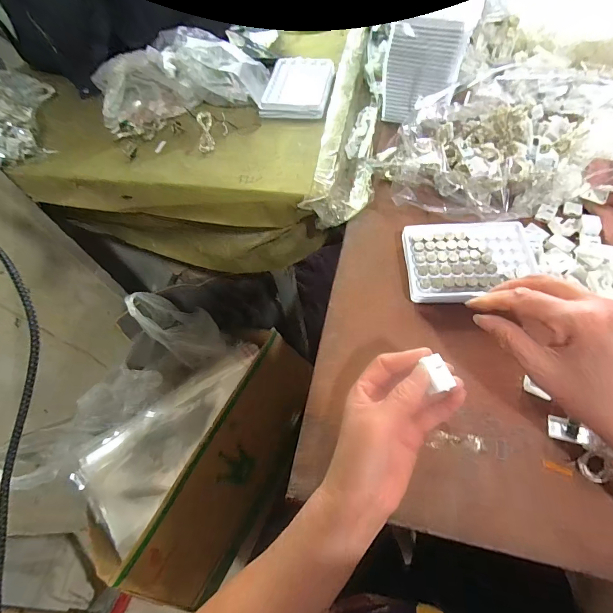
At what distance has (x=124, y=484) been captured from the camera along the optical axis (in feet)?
1.975

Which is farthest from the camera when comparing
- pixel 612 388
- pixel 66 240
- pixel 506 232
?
pixel 66 240

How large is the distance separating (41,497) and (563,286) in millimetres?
821

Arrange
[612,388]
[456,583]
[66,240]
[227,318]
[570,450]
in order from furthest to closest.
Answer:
[227,318], [66,240], [456,583], [570,450], [612,388]

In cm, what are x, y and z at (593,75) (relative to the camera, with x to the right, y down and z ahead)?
(42.5, -34.1, 51.6)

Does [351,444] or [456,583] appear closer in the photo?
[351,444]

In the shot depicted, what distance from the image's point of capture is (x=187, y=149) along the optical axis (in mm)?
500

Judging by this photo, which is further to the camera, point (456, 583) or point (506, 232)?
point (456, 583)

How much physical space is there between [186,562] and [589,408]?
0.555m

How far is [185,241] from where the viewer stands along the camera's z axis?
573 millimetres

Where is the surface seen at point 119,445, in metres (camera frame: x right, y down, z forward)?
(-0.335, 0.249, 0.626)

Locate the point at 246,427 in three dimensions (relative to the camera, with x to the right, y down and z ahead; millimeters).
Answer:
(-101, 204, 589)

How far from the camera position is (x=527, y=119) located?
0.440m

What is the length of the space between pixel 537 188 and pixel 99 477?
0.786 meters

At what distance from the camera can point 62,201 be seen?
53.9 cm

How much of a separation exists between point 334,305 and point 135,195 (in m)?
0.326

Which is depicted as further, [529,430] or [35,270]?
[35,270]

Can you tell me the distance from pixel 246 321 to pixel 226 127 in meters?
0.433

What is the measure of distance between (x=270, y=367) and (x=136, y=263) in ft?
2.403

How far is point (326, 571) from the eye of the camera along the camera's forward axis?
24.5 cm

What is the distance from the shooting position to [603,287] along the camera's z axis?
1.156ft

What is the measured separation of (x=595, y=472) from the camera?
0.930ft

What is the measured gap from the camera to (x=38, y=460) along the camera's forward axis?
587 mm
